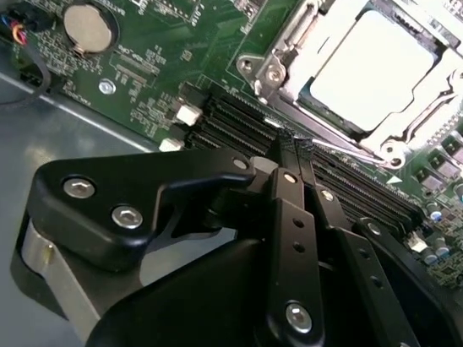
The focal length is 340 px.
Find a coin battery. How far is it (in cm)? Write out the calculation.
Pixel: (86, 25)
Endpoints: (67, 38), (113, 15)
Apparent size = √((113 − 67)² + (38 − 15)²) = 51 px
True size ≈ 2.3 cm
Distance = focal length × true size / apparent size = 340 × 2.3 / 51 = 15.3 cm
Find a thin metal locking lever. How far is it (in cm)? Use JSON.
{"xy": [354, 149], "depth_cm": 17.5}
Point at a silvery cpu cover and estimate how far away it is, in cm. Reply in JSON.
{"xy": [367, 72], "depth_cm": 14.6}
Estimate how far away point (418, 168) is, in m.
0.18
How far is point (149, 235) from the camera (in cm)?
7.1
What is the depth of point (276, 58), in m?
0.15
